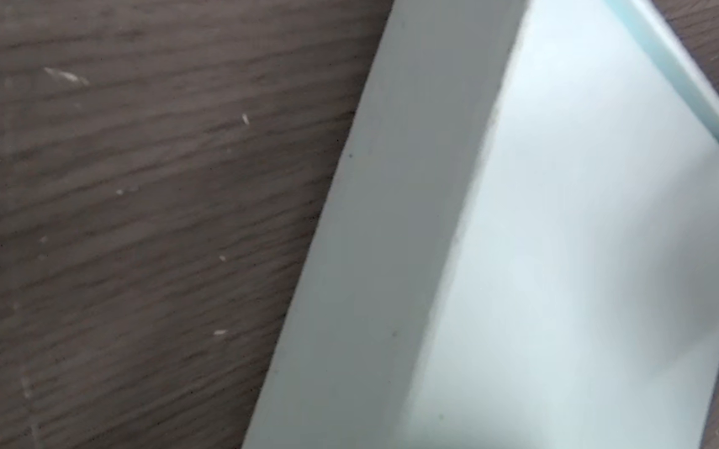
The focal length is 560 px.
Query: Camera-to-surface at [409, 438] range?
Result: ~0.083m
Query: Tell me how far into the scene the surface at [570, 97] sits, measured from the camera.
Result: ~0.099m
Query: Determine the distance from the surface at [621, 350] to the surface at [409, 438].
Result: ~0.055m
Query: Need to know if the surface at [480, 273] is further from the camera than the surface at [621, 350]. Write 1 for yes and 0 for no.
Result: 0
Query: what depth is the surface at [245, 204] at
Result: ~0.114m
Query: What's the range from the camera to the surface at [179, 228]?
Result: ~0.108m
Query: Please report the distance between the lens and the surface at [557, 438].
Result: ~0.102m
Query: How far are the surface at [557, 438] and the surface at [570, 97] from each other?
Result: ~0.059m
